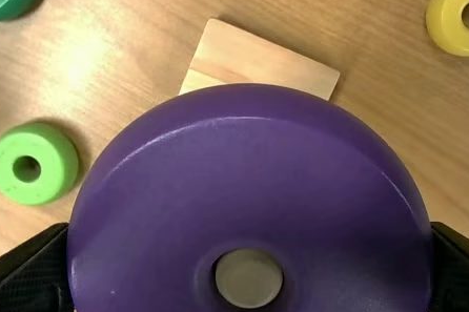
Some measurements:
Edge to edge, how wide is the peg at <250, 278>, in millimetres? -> 13 mm wide.
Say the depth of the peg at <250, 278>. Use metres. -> It's about 0.078 m away.
